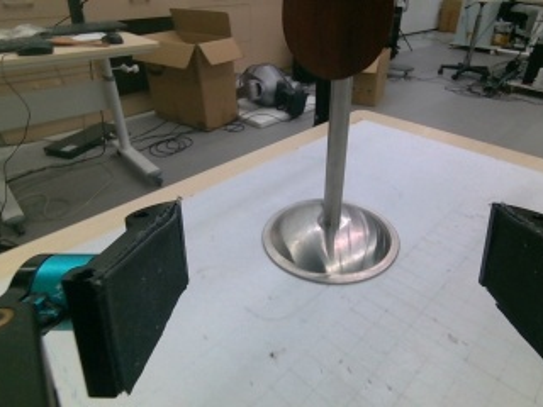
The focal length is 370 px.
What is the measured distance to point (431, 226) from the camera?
41.8cm

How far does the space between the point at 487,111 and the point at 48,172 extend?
9.601ft

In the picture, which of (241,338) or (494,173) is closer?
(241,338)

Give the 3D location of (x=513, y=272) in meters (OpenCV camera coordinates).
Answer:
(0.057, 0.016, 0.083)

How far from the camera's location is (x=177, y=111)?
241.7 cm

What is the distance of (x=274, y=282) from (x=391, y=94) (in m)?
3.052

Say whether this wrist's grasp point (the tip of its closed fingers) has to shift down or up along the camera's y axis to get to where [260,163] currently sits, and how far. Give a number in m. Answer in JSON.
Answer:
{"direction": "up", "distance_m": 0.068}

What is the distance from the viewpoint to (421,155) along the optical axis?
580 millimetres

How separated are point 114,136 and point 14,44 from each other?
942mm

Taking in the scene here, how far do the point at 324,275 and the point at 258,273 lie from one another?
64 mm

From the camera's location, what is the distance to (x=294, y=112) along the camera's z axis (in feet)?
8.139

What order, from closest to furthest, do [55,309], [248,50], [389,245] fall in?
[55,309], [389,245], [248,50]

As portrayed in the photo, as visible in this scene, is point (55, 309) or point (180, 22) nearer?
point (55, 309)

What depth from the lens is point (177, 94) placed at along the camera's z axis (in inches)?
91.70

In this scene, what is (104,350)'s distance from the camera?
0.063 metres

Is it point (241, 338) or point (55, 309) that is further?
point (241, 338)

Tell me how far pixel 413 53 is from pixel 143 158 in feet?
12.854

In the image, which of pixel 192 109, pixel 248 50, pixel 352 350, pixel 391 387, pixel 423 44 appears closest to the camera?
pixel 391 387

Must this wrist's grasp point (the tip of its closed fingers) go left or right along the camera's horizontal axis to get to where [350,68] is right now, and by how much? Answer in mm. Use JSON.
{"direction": "right", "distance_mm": 42}

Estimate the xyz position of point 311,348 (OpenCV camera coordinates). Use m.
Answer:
(0.032, 0.114, 0.288)

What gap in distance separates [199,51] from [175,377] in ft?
6.804

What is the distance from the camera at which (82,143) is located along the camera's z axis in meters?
2.101

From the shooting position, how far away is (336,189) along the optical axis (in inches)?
14.43

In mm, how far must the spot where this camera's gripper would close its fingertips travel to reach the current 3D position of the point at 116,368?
69

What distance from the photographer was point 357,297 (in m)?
0.331

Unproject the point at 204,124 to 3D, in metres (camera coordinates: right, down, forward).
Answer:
(-0.412, -0.491, 2.327)

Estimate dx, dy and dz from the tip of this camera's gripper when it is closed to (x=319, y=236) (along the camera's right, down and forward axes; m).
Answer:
(0.035, 0.028, 0.282)
